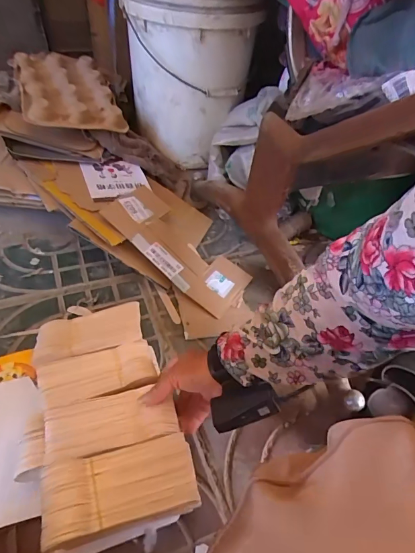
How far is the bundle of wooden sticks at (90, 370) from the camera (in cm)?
56.1
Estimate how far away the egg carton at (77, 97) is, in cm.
101.7
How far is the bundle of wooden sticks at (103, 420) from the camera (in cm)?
48.1
